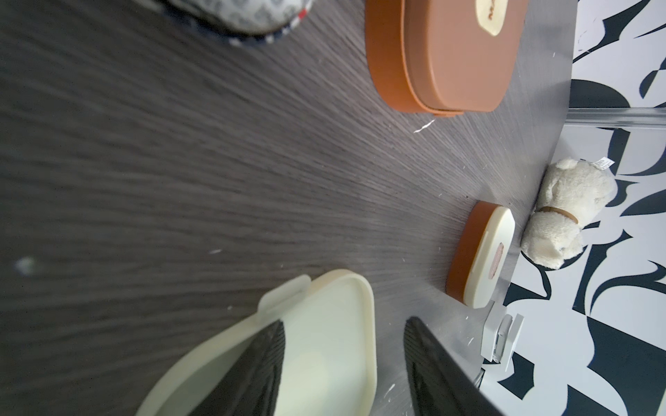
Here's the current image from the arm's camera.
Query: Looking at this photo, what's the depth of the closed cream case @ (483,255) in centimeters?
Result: 22.7
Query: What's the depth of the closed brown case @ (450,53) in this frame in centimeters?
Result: 9.0
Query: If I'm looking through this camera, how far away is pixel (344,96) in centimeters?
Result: 9.4
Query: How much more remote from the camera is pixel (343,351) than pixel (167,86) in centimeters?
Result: 7.4
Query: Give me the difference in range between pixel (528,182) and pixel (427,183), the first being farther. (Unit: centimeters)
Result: 29.1
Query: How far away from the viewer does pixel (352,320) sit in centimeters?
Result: 13.0
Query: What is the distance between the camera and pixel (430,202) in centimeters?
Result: 17.1
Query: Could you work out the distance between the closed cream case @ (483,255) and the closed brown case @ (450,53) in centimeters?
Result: 19.7
